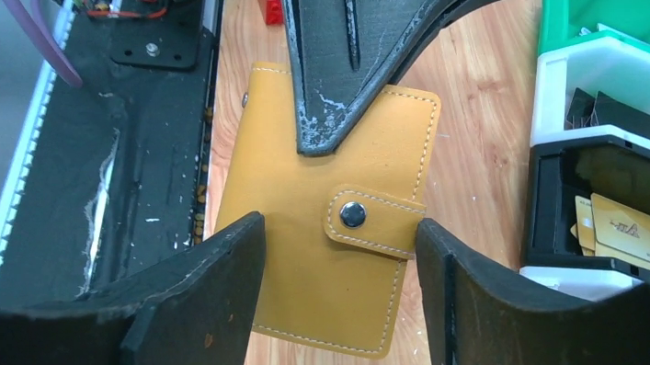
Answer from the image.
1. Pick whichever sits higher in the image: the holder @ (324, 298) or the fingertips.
the fingertips
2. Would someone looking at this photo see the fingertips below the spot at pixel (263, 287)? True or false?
false
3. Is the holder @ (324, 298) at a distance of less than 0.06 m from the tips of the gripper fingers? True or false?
true
